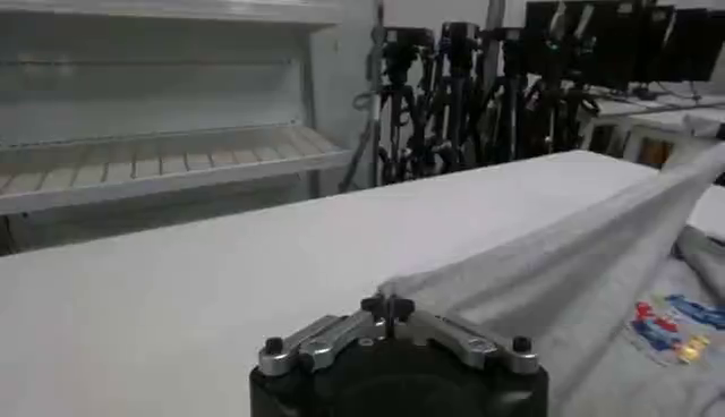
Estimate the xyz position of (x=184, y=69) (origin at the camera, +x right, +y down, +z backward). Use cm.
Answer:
(-54.1, -43.2, -111.9)

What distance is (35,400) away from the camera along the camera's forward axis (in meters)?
0.274

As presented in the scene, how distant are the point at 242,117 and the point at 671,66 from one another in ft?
6.720

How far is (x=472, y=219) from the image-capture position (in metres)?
0.565

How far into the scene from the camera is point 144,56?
41.68 inches

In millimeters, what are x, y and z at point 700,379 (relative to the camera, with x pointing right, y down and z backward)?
(272, 134, -301)

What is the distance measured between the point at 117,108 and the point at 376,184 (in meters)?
0.783

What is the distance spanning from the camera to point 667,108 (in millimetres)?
1676

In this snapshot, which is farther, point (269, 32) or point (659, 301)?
point (269, 32)

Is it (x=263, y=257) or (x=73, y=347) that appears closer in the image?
(x=73, y=347)

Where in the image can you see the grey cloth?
(565, 283)

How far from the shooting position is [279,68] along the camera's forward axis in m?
1.243

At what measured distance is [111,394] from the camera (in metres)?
0.280

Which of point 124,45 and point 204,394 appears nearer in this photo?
point 204,394

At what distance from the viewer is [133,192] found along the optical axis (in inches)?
32.85

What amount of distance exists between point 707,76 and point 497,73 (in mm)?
1240

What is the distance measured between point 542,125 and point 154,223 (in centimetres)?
147.4

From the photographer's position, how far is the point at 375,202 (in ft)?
2.005
